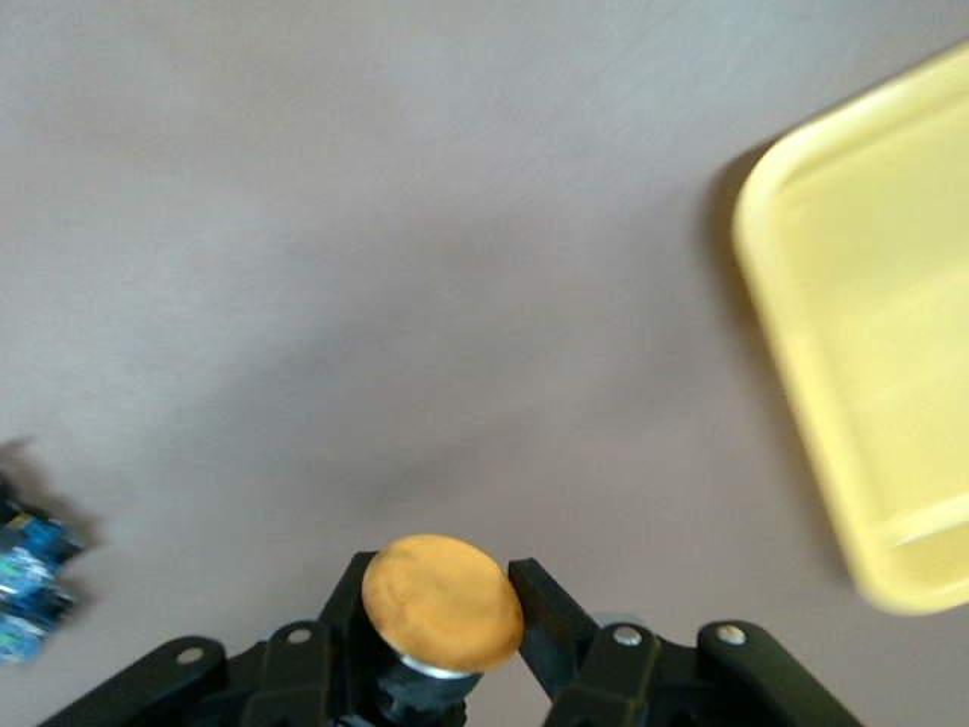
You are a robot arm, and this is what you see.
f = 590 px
the yellow tray at pixel (853, 218) is the destination; in depth from the camera, the yellow button at pixel (439, 599) goes farther
The yellow button at pixel (439, 599), compared to the yellow tray at pixel (853, 218), appears on the left side in the image.
the on-screen vertical direction for getting the yellow tray at pixel (853, 218) to the yellow button at pixel (439, 599) is down
